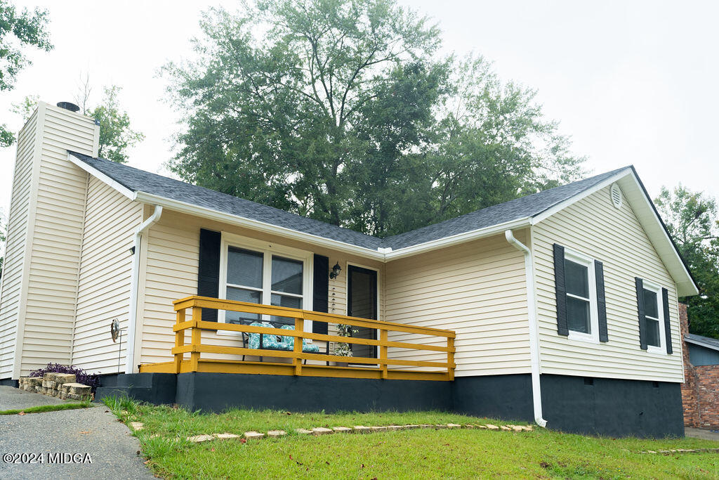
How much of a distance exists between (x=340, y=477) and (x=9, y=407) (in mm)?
5126

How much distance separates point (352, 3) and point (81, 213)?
16.8 meters

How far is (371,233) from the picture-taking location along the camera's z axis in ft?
76.4

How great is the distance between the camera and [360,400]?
8633 mm

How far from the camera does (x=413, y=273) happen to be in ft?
36.9

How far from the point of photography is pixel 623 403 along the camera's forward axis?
35.8 feet

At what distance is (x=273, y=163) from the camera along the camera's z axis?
2217cm

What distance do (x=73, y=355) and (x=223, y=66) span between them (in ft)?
52.0

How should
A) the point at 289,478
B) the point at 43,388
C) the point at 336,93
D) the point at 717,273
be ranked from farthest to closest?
the point at 717,273 → the point at 336,93 → the point at 43,388 → the point at 289,478

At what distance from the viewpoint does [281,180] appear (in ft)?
74.3

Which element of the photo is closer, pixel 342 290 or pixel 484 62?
pixel 342 290

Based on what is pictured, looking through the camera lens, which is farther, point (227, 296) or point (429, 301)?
point (429, 301)

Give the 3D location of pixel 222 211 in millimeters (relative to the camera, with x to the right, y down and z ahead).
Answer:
(-2149, -451, 8914)

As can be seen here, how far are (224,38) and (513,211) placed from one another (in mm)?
16812

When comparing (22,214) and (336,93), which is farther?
(336,93)

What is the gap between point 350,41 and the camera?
2378 centimetres

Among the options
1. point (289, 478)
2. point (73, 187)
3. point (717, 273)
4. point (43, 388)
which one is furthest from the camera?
point (717, 273)

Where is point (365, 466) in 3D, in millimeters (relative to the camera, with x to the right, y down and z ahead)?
(54, 2043, 5129)

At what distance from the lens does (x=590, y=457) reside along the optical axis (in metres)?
6.85

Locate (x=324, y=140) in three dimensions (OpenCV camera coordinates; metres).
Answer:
(-1.30, -3.71, 21.34)

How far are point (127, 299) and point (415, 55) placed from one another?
62.6ft

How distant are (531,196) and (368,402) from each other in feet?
19.7

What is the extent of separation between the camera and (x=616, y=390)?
10820mm
